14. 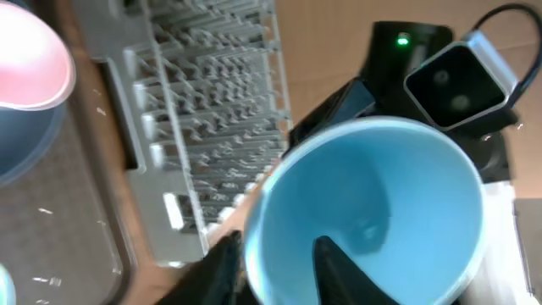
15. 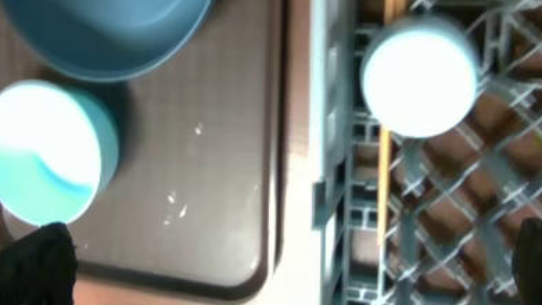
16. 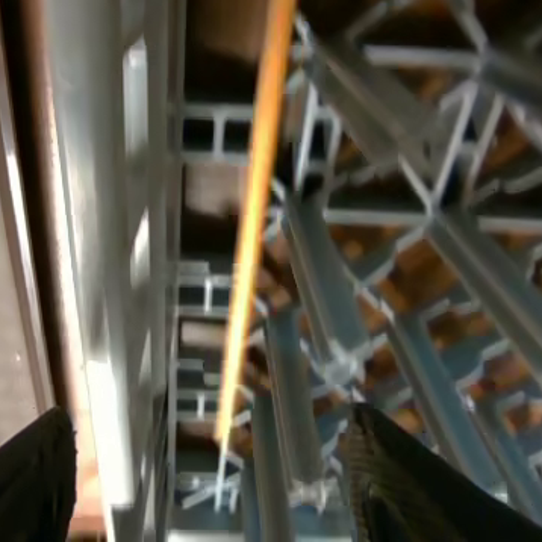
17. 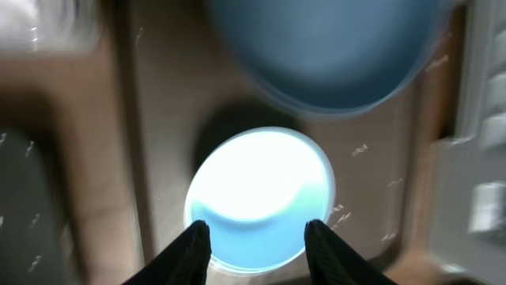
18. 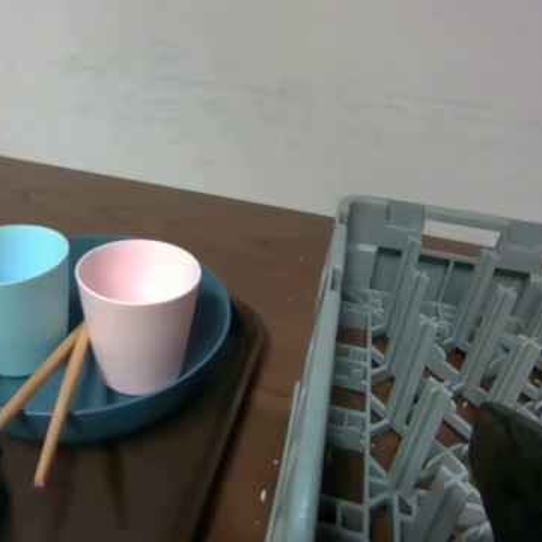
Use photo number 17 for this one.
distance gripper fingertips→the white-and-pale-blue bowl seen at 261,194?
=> 160 millimeters
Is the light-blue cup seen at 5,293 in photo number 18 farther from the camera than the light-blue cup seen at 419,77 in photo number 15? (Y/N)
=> Y
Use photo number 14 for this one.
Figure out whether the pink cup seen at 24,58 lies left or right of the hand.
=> left
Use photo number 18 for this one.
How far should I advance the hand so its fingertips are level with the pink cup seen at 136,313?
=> 161 millimeters
